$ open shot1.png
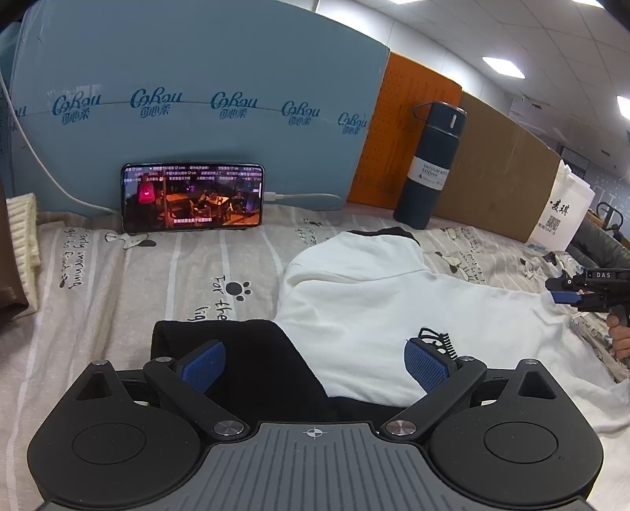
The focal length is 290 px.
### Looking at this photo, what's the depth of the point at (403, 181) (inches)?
19.9

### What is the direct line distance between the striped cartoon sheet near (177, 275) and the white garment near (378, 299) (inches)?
6.4

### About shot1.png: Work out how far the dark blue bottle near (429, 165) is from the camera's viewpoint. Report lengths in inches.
16.5

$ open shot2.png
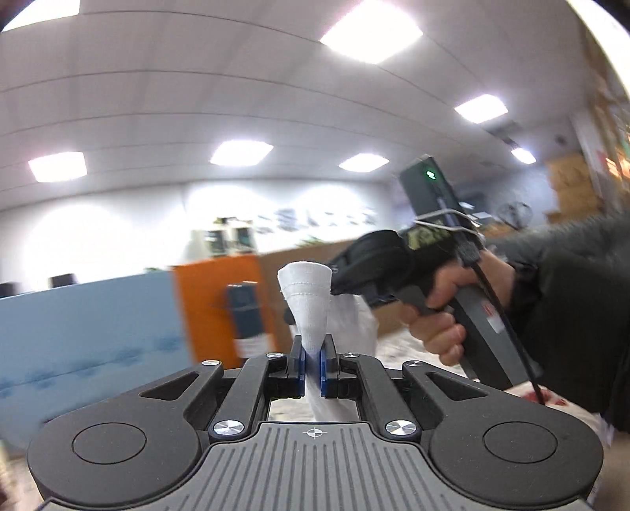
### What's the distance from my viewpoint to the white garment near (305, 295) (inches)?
5.0

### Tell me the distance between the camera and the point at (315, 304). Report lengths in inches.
4.9

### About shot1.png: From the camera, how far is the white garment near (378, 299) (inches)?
9.5

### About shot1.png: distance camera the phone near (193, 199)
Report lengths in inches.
11.0

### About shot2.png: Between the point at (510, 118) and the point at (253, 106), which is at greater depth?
point at (510, 118)

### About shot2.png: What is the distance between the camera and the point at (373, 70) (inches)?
86.7

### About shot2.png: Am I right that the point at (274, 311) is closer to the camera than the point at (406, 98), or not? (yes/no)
yes

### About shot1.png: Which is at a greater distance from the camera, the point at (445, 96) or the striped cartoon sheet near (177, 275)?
point at (445, 96)

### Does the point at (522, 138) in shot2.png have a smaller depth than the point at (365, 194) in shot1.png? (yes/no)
no

